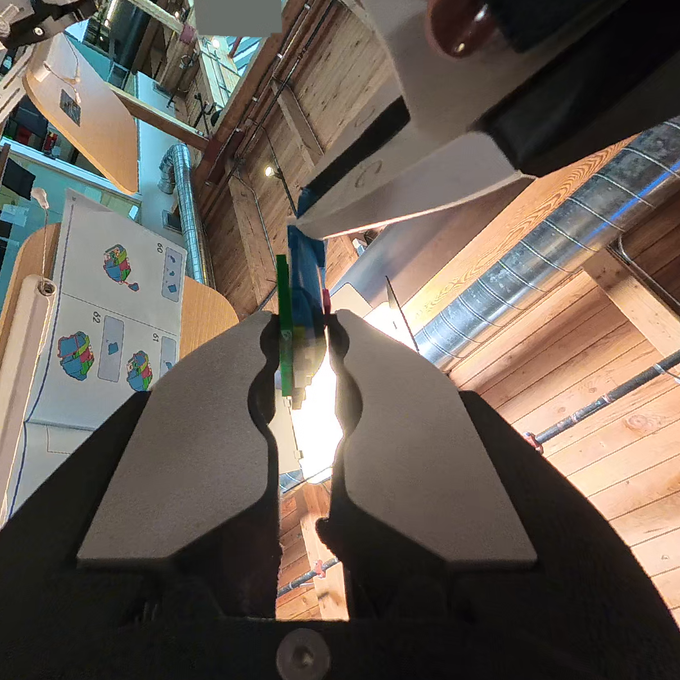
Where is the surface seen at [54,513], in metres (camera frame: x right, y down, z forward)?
(-0.044, 0.027, 0.067)

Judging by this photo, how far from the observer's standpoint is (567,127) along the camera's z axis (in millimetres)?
78

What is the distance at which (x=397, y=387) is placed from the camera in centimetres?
9.7

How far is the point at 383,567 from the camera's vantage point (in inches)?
2.79

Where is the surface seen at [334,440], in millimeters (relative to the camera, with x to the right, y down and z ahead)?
(-13, 163, 730)

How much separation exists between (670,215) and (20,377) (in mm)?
2886

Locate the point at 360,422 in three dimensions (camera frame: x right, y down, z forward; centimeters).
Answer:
(0.3, 1.6, 8.8)

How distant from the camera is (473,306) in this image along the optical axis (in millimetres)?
2162

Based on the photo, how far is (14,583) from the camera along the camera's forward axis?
0.06m

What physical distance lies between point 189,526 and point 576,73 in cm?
9.2

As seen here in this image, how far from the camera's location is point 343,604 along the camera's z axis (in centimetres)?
298.8

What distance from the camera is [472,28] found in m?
0.08

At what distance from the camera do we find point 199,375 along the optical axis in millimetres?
97

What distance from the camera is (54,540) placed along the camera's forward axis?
0.06 metres
